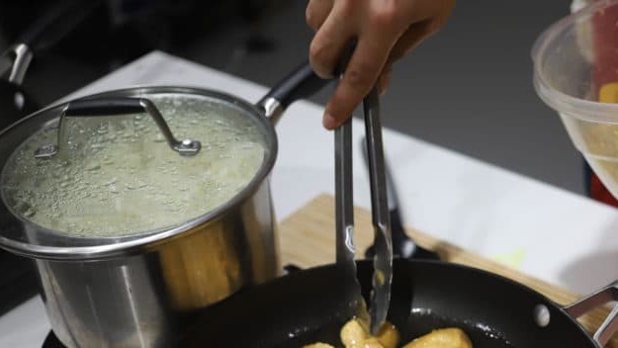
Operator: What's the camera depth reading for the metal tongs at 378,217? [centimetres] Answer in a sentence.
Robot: Relative to the camera, the metal tongs at 378,217 sits at a depth of 87.3 centimeters.
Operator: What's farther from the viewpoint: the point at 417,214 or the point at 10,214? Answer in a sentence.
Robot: Of the point at 417,214 and the point at 10,214, the more distant from the viewpoint is the point at 417,214.
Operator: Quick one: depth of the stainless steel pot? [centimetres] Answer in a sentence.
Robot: The stainless steel pot sits 83.9 centimeters from the camera.
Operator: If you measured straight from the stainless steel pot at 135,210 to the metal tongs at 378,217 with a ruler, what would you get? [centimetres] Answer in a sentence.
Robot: A string stretched from the stainless steel pot at 135,210 to the metal tongs at 378,217 would measure 16.0 centimeters.
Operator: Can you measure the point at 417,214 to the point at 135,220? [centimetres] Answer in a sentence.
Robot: The direct distance between the point at 417,214 and the point at 135,220 works out to 32.7 centimeters.
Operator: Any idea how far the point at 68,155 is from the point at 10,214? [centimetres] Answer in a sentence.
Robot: Taking depth into account, the point at 68,155 and the point at 10,214 are 7.2 centimeters apart.
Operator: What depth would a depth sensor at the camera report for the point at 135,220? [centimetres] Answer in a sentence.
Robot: Measured from the camera, the point at 135,220 is 83.1 centimeters away.
